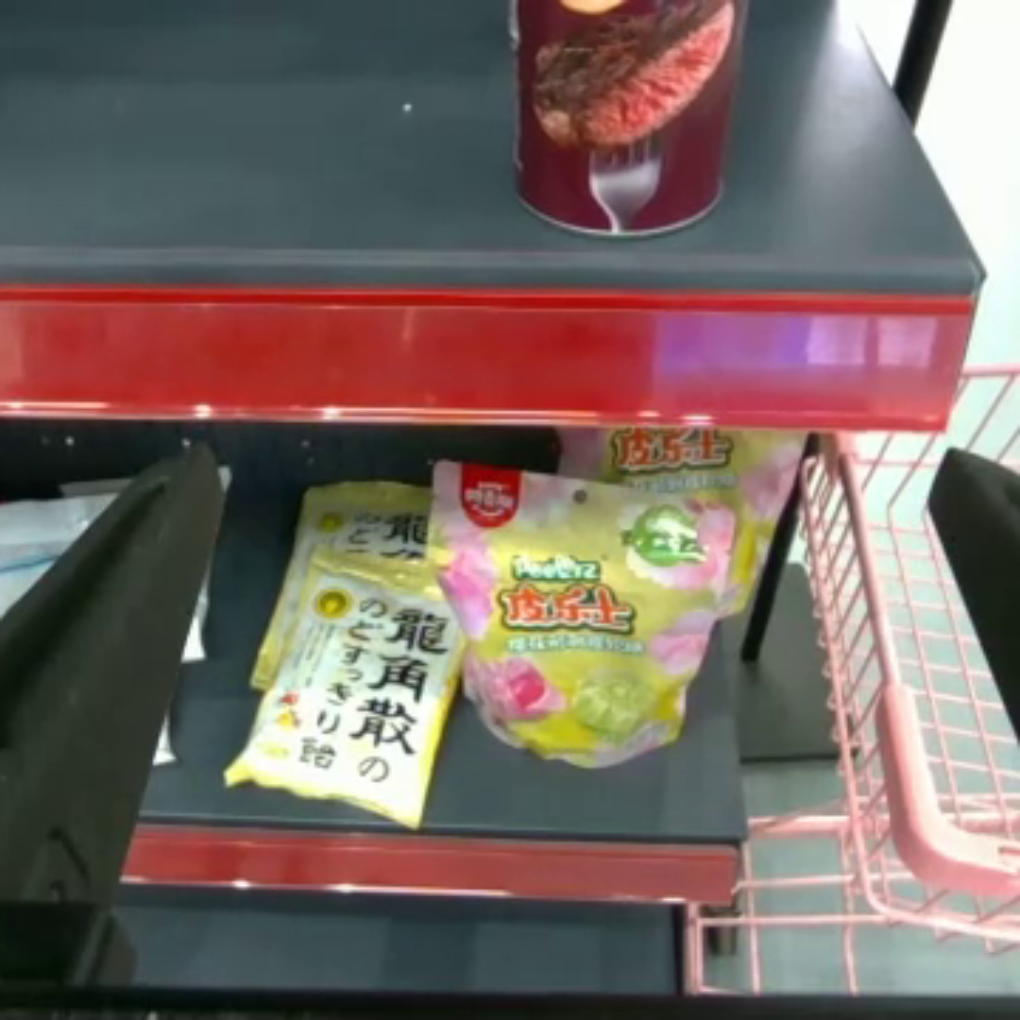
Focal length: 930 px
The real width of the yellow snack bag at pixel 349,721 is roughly 11.9 centimeters.
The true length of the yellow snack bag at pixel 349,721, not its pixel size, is 17.8 centimeters.
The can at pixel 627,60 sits 24.2 centimeters from the camera.
